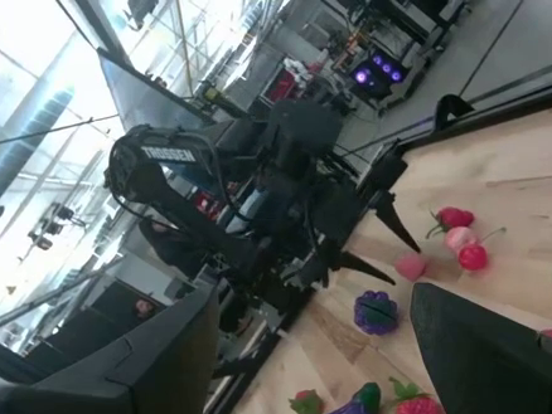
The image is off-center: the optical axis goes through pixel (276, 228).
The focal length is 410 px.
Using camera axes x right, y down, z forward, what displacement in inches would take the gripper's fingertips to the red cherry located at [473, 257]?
[6.7, 0.3, 10.6]
